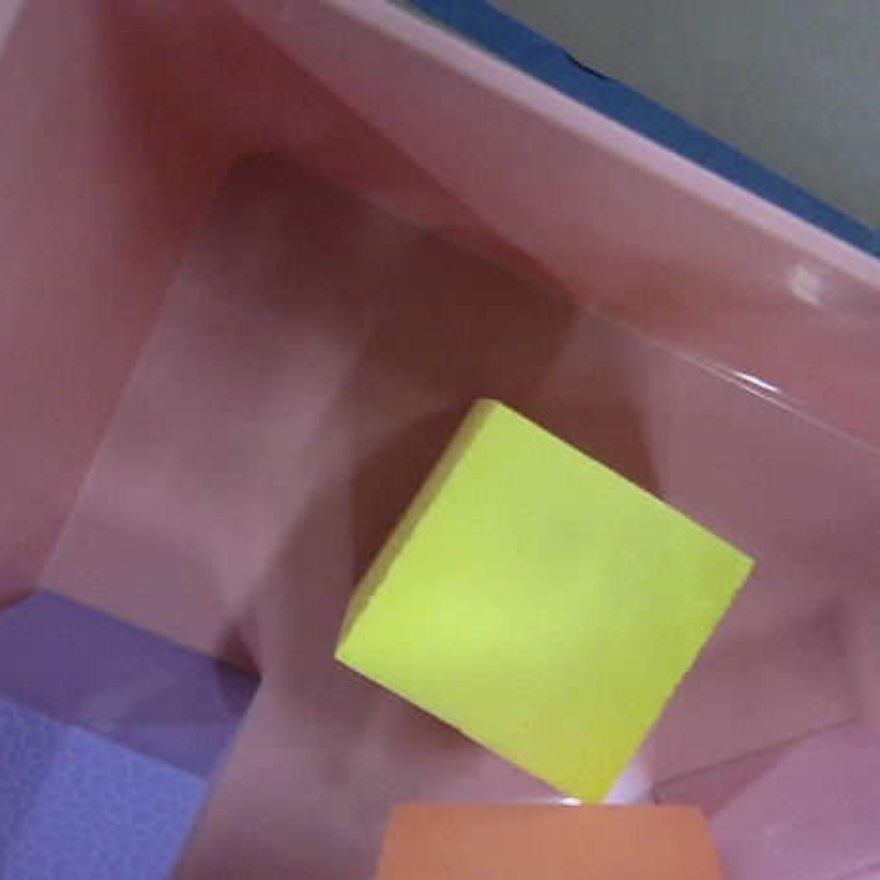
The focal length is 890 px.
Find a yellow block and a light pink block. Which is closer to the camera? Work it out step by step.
Yellow block: pixel (537, 602), depth: about 18.0 cm
Light pink block: pixel (831, 821), depth: about 21.2 cm
Compare the depths: 18.0 < 21.2
Closer: yellow block
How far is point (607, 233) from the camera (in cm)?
17.4
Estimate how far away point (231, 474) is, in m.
0.232
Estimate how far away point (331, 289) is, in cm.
23.0
